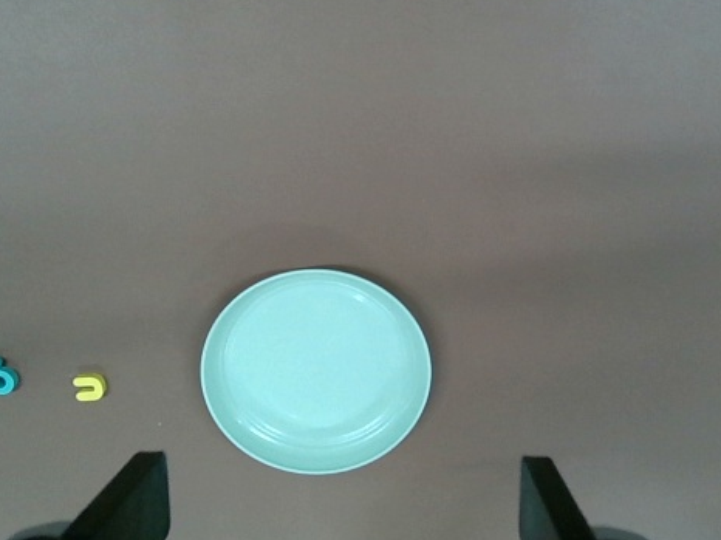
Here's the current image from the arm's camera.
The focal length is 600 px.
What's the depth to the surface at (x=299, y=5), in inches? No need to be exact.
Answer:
18 in
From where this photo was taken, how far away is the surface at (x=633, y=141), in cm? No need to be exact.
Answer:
48 cm
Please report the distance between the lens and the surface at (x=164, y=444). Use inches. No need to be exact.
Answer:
22 in
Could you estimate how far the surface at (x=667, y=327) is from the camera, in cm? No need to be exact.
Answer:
54 cm
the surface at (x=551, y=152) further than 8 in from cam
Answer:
Yes
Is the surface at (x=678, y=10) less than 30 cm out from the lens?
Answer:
No
